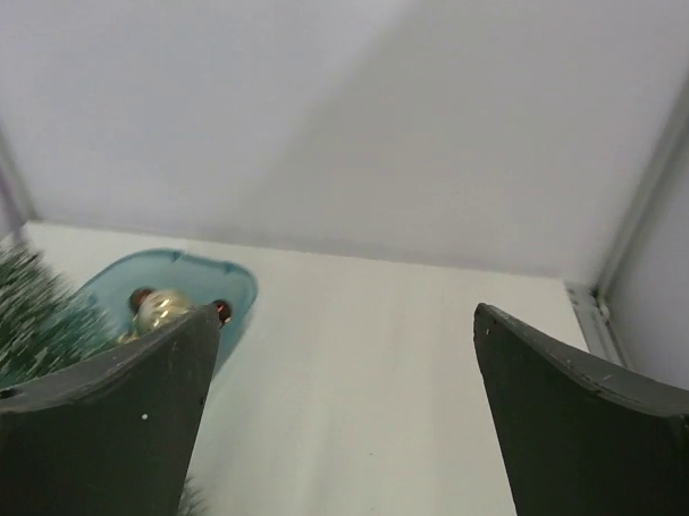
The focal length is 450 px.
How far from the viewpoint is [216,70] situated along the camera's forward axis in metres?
0.73

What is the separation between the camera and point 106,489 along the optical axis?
81 mm

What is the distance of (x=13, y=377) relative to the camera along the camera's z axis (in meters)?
0.21

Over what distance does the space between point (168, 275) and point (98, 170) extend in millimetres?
326

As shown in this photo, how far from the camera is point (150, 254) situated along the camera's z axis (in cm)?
73.8

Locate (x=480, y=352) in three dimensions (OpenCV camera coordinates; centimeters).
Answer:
(4.4, 3.0, 14.1)

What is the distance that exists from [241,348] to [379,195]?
360 mm

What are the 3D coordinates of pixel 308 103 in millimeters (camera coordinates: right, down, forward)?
(-60, -254, 733)

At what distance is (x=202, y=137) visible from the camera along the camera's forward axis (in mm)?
804

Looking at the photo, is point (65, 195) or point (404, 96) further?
point (65, 195)

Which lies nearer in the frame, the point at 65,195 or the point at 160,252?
the point at 160,252

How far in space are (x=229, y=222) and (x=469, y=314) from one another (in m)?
0.50

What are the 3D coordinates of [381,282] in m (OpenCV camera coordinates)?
(0.067, 0.044, 0.790)

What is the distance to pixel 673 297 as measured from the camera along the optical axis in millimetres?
636

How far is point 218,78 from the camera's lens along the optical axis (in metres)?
0.74

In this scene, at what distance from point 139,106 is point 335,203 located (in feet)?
1.29

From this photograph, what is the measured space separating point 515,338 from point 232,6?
0.72 meters

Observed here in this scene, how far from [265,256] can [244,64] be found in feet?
1.10

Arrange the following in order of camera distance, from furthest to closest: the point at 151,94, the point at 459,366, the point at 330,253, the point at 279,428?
the point at 330,253, the point at 151,94, the point at 459,366, the point at 279,428

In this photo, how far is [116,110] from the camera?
80.5 centimetres

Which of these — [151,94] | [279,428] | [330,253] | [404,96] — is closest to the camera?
[279,428]

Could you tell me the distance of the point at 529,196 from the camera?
0.75m

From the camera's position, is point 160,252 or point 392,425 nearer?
point 392,425
